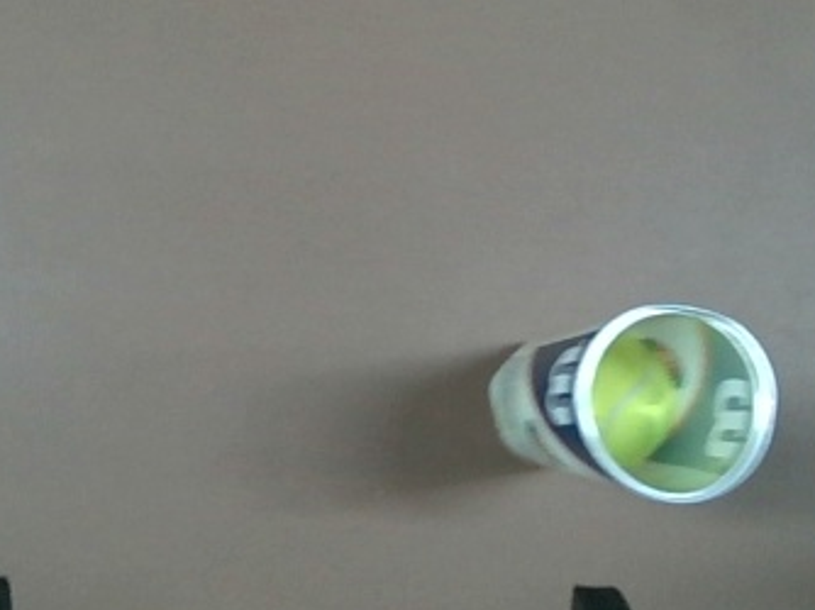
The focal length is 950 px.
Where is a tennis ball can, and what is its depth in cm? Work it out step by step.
Position in the image: (655, 403)
Opposite edges: (610, 478), (663, 305)
Span in pixels = √((663 − 610)² + (478 − 305)²) = 181 px
Real span ≈ 7.4 cm
Distance from the camera = focal length × real span ÷ span in pixels = 950 × 7.4 ÷ 181 = 38.8 cm
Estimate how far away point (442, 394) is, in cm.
56.5
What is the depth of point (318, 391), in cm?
56.3
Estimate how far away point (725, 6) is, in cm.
59.9
